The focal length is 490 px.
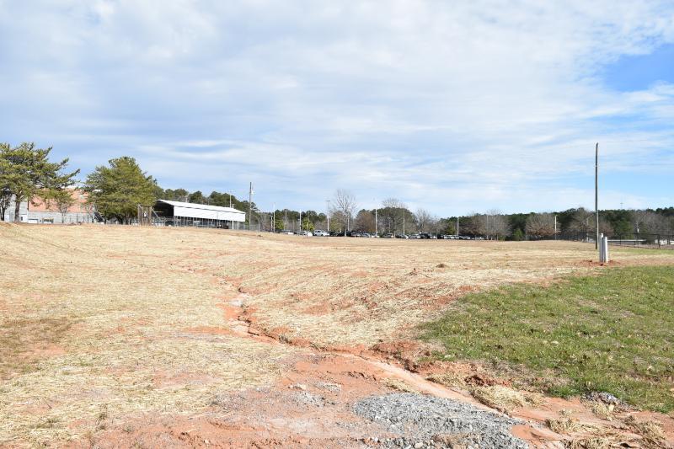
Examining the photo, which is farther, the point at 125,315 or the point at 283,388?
the point at 125,315

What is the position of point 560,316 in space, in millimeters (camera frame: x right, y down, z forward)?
(5460, 2242, 11969)

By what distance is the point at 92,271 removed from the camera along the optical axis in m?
21.6

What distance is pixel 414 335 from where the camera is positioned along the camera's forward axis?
455 inches

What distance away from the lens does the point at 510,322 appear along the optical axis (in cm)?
1166

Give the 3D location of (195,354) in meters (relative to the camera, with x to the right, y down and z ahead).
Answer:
(-2.55, 2.34, 8.84)

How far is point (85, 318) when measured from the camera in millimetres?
12070

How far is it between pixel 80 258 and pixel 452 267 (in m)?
19.3

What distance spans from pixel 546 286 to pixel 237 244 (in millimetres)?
31004

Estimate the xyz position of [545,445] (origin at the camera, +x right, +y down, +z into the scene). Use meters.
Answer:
(2.35, 2.49, 5.53)

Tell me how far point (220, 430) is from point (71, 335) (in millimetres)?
6466

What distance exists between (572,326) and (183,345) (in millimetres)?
8534

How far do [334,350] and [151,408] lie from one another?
5.06 meters

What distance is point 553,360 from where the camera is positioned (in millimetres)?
9273

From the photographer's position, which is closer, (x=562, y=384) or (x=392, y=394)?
(x=392, y=394)

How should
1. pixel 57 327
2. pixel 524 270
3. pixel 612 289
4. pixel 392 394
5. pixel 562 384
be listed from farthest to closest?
pixel 524 270, pixel 612 289, pixel 57 327, pixel 562 384, pixel 392 394

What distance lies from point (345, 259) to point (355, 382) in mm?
18926

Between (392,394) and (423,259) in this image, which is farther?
(423,259)

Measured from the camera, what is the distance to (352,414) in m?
6.00

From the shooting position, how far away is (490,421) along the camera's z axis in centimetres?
593

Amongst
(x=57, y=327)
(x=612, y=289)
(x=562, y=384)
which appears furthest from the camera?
(x=612, y=289)

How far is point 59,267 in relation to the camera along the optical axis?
2159 cm

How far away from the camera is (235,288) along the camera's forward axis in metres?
20.3
